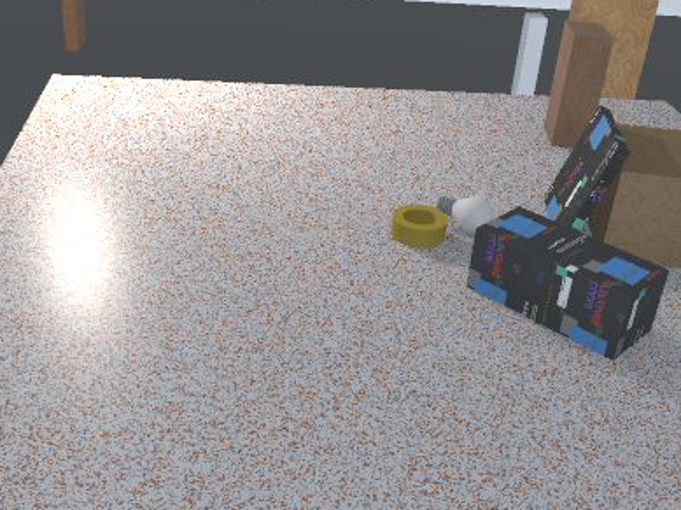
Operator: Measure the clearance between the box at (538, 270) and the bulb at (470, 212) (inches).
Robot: 1.7
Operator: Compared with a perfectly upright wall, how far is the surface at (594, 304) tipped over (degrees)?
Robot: 0
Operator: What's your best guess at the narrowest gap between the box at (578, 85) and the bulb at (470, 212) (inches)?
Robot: 9.7
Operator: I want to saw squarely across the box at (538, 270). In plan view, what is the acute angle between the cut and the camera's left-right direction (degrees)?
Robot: 49
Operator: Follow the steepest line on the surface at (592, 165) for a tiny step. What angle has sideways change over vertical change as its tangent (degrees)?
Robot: 19
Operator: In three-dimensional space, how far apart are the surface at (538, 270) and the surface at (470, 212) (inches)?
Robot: 5.5
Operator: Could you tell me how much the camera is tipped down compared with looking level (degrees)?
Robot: 29
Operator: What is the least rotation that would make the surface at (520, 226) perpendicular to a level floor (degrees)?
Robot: 90
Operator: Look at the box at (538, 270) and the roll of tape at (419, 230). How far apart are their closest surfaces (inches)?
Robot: 2.4
